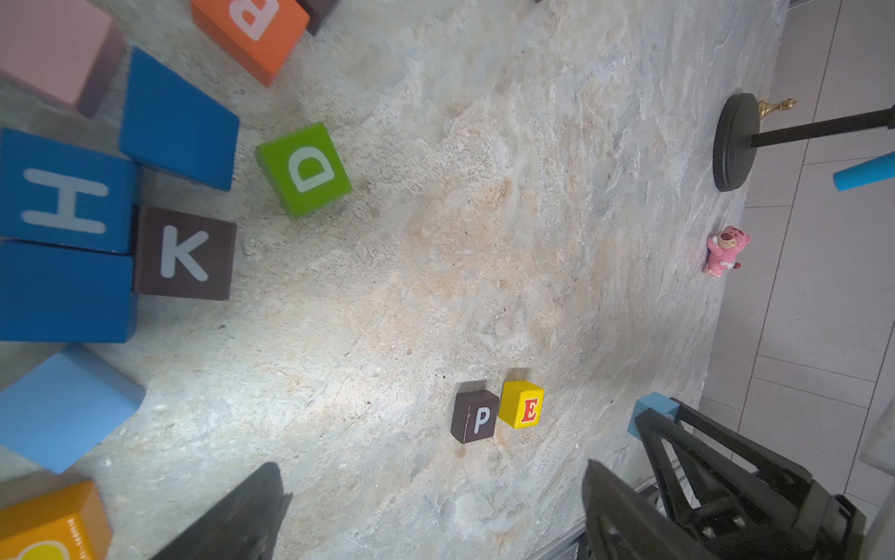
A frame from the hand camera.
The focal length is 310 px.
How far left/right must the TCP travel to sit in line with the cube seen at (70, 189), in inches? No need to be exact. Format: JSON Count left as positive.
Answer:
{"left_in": 4}
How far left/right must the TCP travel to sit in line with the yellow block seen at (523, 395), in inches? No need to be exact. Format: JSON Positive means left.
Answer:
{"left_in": -3}
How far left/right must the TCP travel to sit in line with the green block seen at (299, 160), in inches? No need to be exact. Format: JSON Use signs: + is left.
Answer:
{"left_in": 2}
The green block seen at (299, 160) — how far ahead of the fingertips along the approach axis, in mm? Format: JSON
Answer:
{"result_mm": 78}
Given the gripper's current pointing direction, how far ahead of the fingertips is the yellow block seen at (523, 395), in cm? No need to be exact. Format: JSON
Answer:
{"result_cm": 12}
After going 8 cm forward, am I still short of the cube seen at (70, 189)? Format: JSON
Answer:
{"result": false}
